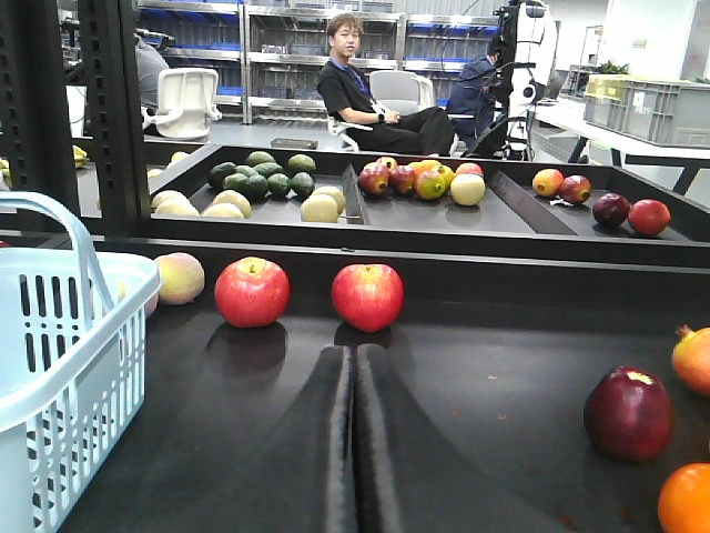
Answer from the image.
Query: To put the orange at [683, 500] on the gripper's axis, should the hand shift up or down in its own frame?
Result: Down
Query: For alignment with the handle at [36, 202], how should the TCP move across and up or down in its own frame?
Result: 0.219 m left; 0.038 m down
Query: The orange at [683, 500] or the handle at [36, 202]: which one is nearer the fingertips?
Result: The handle
